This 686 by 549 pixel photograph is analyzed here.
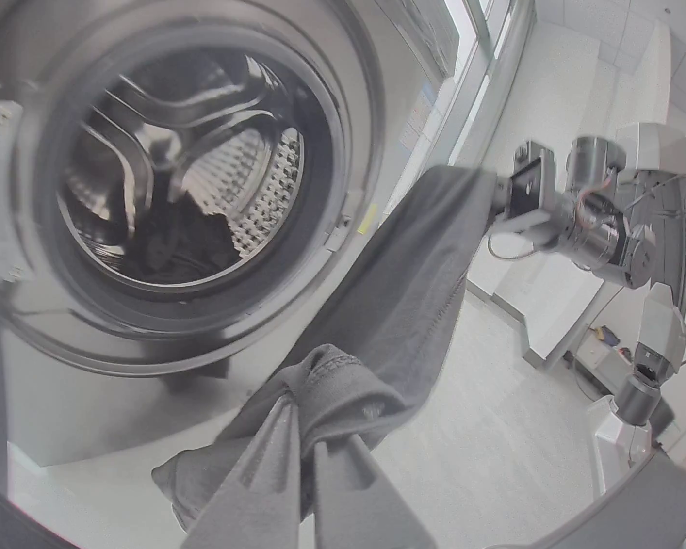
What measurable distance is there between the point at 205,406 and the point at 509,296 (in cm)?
275.5

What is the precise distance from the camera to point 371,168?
334 millimetres

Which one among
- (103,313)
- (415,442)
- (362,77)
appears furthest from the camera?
(415,442)

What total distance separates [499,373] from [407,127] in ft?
4.505

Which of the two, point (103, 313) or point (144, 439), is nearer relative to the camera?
point (103, 313)

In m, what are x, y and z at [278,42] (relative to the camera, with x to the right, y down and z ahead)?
(-0.043, -0.181, 0.146)

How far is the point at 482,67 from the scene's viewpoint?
1.538 meters

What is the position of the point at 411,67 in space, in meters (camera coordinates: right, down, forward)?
(0.096, -0.258, 0.260)

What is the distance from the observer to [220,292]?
1.054 ft

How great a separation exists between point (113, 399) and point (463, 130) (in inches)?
93.98

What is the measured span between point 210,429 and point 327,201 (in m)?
0.491

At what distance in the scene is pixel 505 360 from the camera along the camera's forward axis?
54.89 inches

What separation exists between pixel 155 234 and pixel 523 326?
2.775 m

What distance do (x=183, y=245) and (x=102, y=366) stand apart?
0.213 m

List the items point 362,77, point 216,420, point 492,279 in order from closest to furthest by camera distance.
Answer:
1. point 362,77
2. point 216,420
3. point 492,279

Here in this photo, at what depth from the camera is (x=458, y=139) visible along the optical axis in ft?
5.916

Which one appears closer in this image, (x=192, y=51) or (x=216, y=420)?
(x=192, y=51)

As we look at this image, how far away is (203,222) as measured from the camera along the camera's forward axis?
0.372 meters

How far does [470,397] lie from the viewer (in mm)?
930

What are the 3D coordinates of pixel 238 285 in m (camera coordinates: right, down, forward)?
(-0.146, 0.016, 0.336)

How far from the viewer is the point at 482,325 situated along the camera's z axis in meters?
1.729

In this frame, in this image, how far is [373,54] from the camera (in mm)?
211

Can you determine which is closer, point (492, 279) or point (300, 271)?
point (300, 271)
